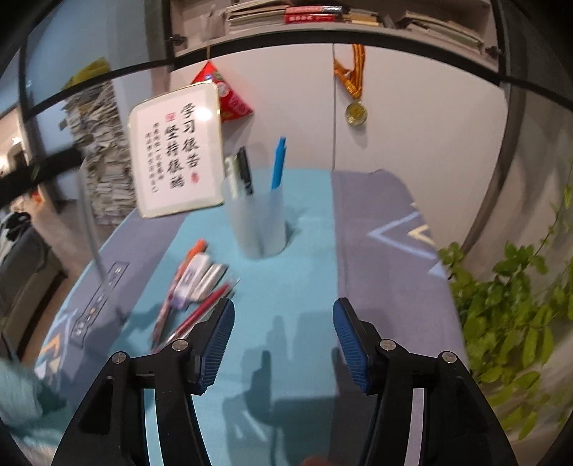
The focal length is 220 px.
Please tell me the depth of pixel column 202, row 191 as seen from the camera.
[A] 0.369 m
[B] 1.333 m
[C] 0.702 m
[A] 0.369 m

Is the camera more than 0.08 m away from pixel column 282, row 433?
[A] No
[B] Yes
[B] Yes

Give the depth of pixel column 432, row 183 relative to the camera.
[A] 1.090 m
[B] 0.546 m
[B] 0.546 m

